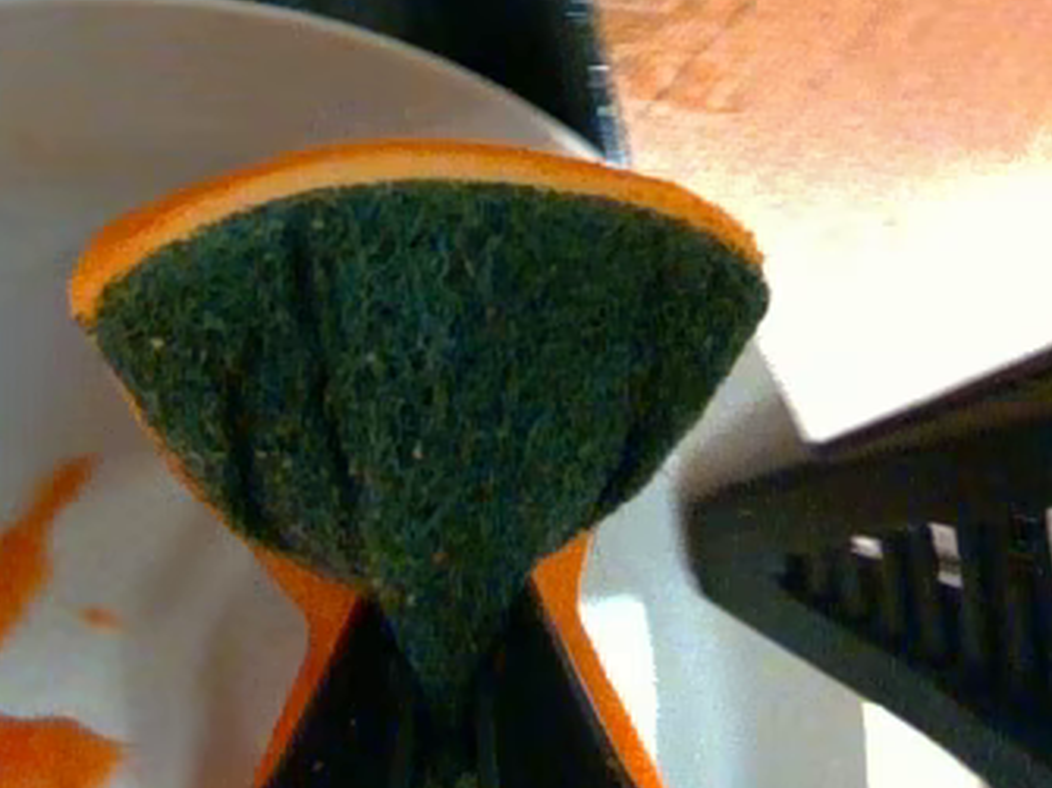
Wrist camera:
### Grasp planning: width of the sponge?
(A) 4.2 centimeters
(B) 8.3 centimeters
(C) 16.6 centimeters
(D) 2.1 centimeters
A

### From this vantage point, how far off is the sponge?
(A) 7.8 centimeters
(B) 16.5 centimeters
A

